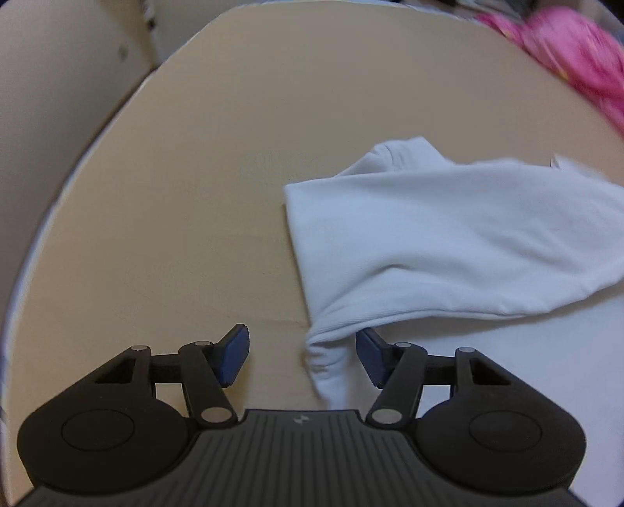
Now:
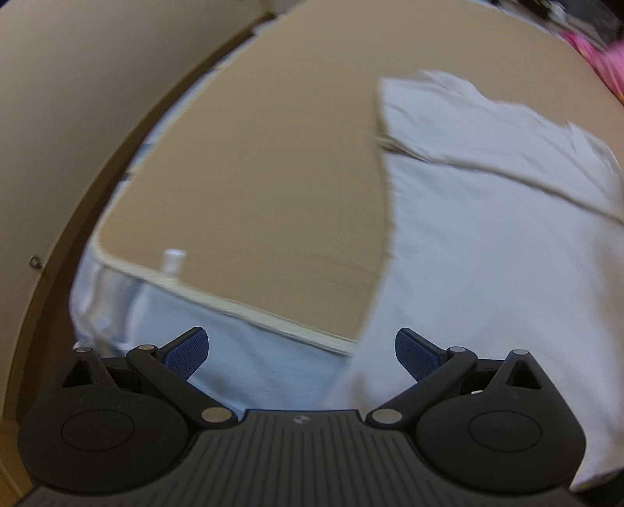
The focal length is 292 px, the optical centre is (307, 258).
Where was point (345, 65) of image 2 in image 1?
[206, 171]
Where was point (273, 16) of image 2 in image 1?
[157, 66]
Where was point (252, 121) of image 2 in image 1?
[86, 344]
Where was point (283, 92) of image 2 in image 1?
[118, 266]
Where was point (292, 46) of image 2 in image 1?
[136, 147]
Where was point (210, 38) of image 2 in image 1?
[93, 111]
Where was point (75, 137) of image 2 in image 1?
out of view
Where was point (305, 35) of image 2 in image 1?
[157, 116]
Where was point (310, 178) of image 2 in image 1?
hidden
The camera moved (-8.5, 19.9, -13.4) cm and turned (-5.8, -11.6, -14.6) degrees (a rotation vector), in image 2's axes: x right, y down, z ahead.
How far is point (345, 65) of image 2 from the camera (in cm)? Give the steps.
Match in image 1: (206, 171)
Lens distortion: too large to triangulate
Depth by eye ≈ 42.8 cm
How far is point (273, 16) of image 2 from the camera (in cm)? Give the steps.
Match in image 1: (157, 66)
Lens distortion: too large to triangulate
Depth by eye ≈ 169.9 cm
